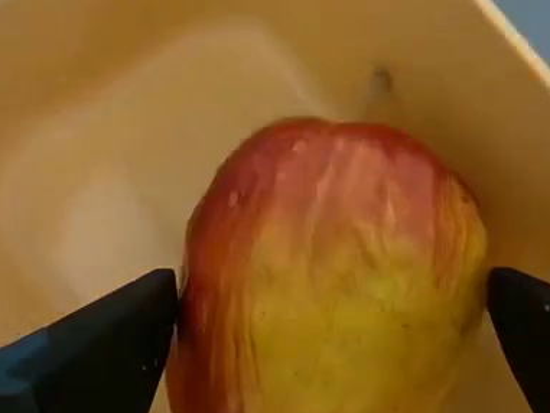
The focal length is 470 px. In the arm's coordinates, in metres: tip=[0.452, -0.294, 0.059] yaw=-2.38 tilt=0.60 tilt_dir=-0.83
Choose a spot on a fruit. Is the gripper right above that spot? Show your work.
Fruit: pixel (337, 237)
Going straight down, the gripper lands at: (340, 284)
Error right in the image ≈ -0.002 m
Error up in the image ≈ 0.008 m
Image right, in the arm's axes = (cos(yaw), sin(yaw)) = (cos(-2.38), sin(-2.38)) = (-0.724, -0.690)
Image up, in the arm's axes = (-sin(yaw), cos(yaw)) = (0.690, -0.724)
Move = error right · image right + error up · image up = -0.002 · (-0.724, -0.690) + 0.008 · (0.690, -0.724) = (0.007, -0.004) m
Goal = tip + move = (0.452, -0.294) + (0.007, -0.004) = (0.459, -0.298) m
Distance to move = √(0.007² + (-0.004)²) = 0.008 m
Lined up (within 0.02 m)? 0.008 < 0.02, so yes
